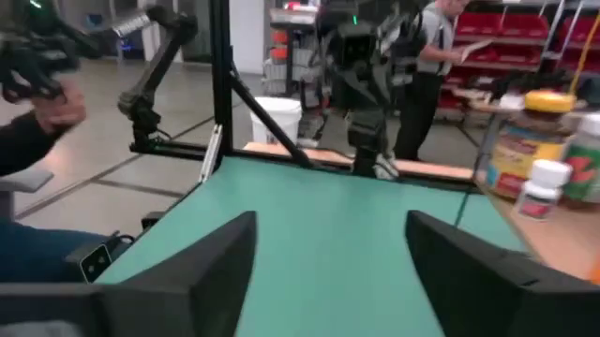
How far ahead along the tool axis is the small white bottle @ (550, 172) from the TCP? 8.6 inches
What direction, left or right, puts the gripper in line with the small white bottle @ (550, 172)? right
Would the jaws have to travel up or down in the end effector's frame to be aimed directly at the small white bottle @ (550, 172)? down
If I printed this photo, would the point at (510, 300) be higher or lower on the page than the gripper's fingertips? lower
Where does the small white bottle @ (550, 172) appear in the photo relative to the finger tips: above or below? above
